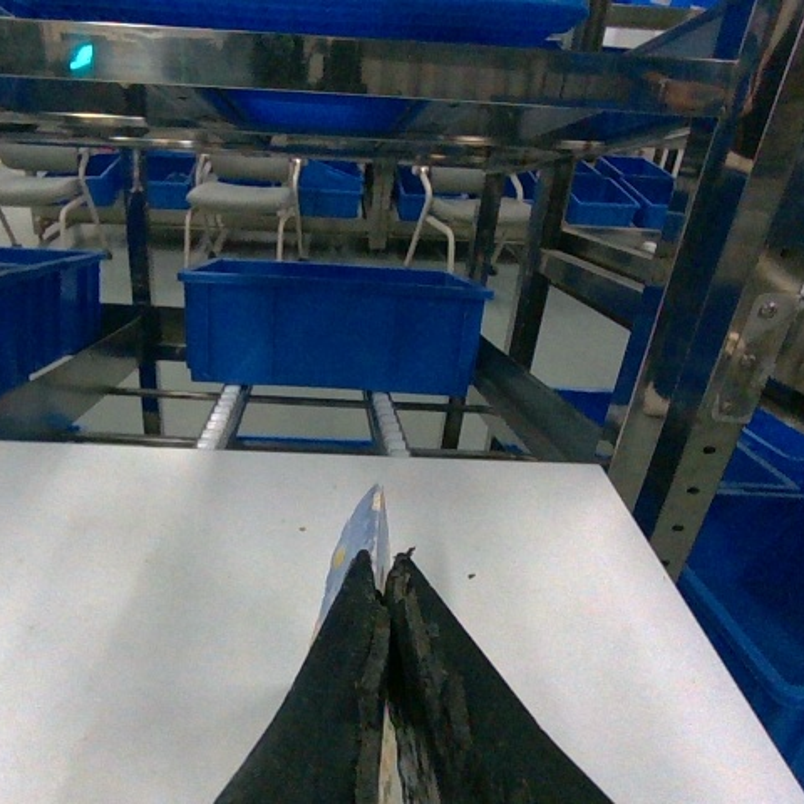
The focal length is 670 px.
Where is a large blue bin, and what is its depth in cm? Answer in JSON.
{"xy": [414, 334], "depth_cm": 101.0}
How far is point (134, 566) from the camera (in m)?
0.480
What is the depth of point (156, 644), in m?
0.419
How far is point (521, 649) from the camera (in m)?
0.429
